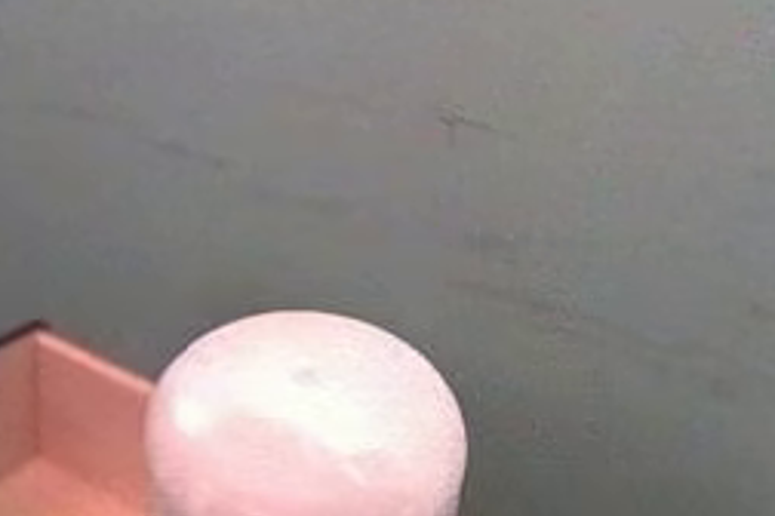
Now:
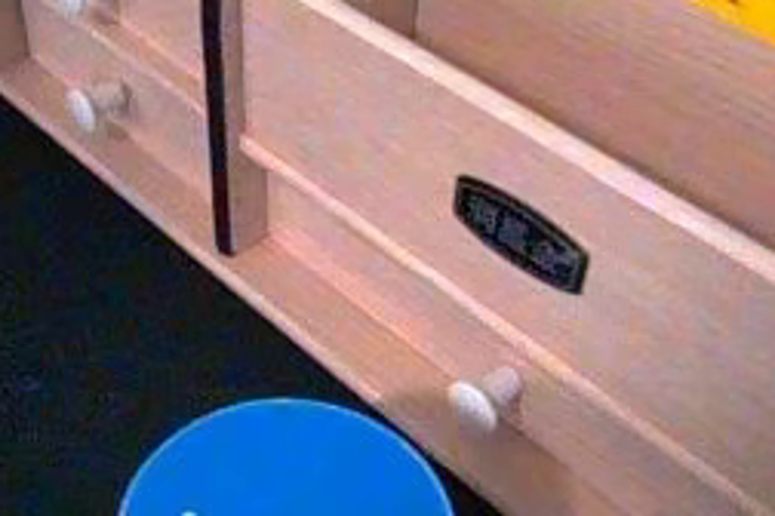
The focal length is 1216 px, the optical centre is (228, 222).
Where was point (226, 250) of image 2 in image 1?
out of view
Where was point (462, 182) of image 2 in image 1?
out of view
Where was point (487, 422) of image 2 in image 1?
out of view
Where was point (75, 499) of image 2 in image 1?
out of view
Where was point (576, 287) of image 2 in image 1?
out of view
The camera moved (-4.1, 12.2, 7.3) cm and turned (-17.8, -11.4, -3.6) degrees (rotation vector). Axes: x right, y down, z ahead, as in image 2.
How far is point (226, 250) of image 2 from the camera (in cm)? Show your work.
Same point in image 1: out of view, so can't triangulate
Estimated depth ≈ 30.3 cm
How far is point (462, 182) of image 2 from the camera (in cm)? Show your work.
Same point in image 1: out of view, so can't triangulate
Estimated depth ≈ 22.5 cm
